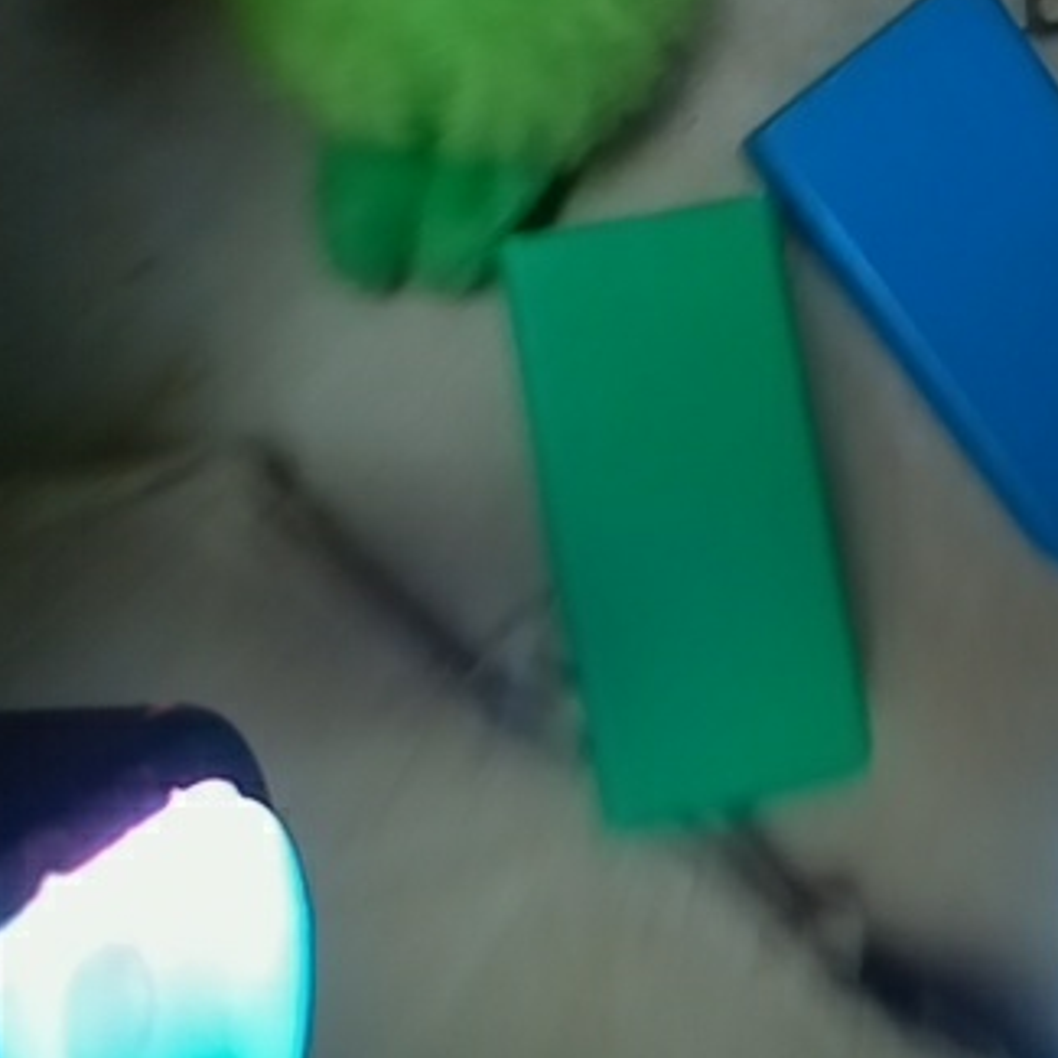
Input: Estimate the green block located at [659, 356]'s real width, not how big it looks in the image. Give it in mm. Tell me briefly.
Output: roughly 29 millimeters
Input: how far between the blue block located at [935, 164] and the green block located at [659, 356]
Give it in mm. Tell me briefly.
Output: roughly 35 millimeters
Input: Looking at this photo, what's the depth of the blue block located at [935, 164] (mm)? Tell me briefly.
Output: Depth: 111 millimeters.
